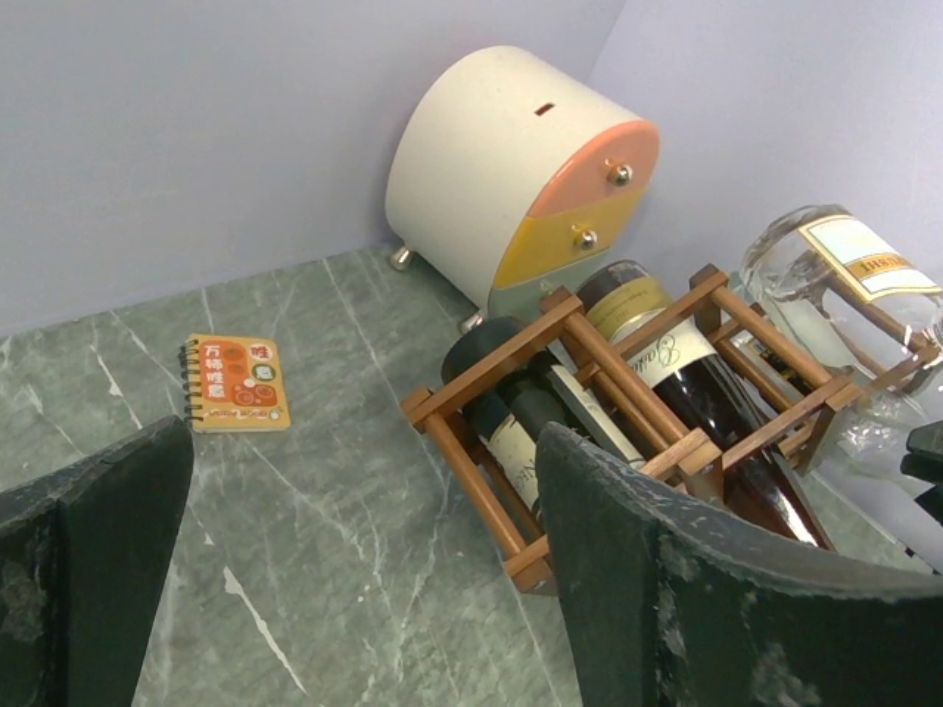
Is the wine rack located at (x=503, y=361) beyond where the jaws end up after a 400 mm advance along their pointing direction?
Nope.
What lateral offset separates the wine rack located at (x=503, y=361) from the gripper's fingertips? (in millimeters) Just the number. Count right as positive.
73
